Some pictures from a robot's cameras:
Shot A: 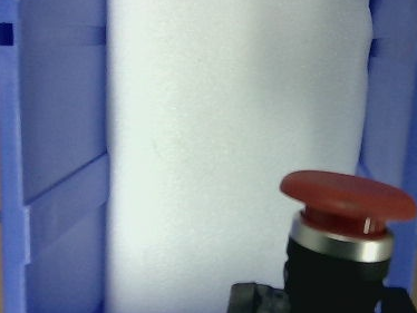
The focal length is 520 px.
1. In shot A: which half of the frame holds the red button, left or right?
Right
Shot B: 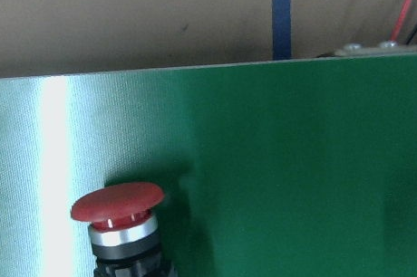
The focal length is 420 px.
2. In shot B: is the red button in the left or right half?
Left
